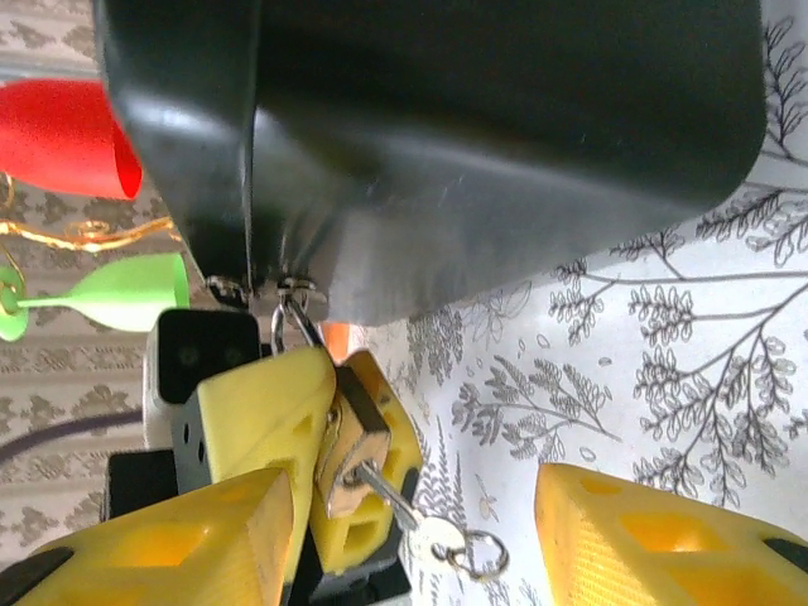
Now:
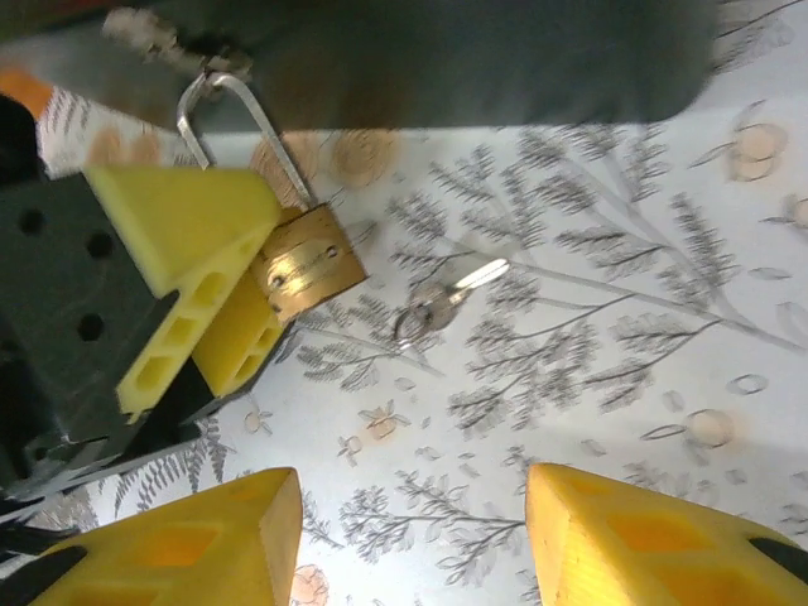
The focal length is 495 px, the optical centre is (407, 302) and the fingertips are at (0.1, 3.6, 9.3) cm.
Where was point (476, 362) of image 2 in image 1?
[649, 416]
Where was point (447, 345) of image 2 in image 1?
[616, 400]
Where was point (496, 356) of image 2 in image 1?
[668, 405]
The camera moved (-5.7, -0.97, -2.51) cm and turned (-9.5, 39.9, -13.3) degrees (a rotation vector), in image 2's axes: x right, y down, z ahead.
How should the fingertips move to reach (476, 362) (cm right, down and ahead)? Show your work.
In image 1: (649, 416)
Lens distortion: small
Without the rotation = (649, 416) rotated by (9.5, -39.9, 13.3) degrees = (265, 334)
Shift in x = 265 − 476 = -211 px
Pixels from centre = 265 − 407 = -142 px
Depth = (focal length × move right − pixels from centre × move ahead) / shift = (495 × (-5.7) − (-142) × (-2.51)) / (-211) = (-2821.5 − 356.42) / (-211) = -3177.92 / (-211) = 15.1 cm
Right of the camera = (x − centre x) × depth / focal length = (476 − 407) × 15.1 / 495 = 2.1 cm
Down from the camera = (y − centre y) × depth / focal length = (362 − 302) × 15.1 / 495 = 1.8 cm
From the fingertips = (right, down, depth) − fingertips = (2.1, 1.8, 15.1) − (0.1, 3.6, 9.3) = (2.0, -1.8, 5.8) cm
Would the fingertips close on that exact spot? no
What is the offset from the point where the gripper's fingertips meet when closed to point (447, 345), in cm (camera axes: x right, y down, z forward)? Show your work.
In image 1: (616, 400)
Lens distortion: small
Without the rotation = (616, 400) rotated by (9.5, -39.9, 13.3) degrees = (240, 315)
Shift in x = 240 − 447 = -207 px
Pixels from centre = 240 − 407 = -167 px
Depth = (focal length × move right − pixels from centre × move ahead) / shift = (495 × (-5.7) − (-167) × (-2.51)) / (-207) = (-2821.5 − 419.17) / (-207) = -3240.67 / (-207) = 15.7 cm
Right of the camera = (x − centre x) × depth / focal length = (447 − 407) × 15.7 / 495 = 1.3 cm
Down from the camera = (y − centre y) × depth / focal length = (345 − 302) × 15.7 / 495 = 1.4 cm
From the fingertips = (right, down, depth) − fingertips = (1.3, 1.4, 15.7) − (0.1, 3.6, 9.3) = (1.2, -2.2, 6.4) cm
Would the fingertips close on that exact spot? no
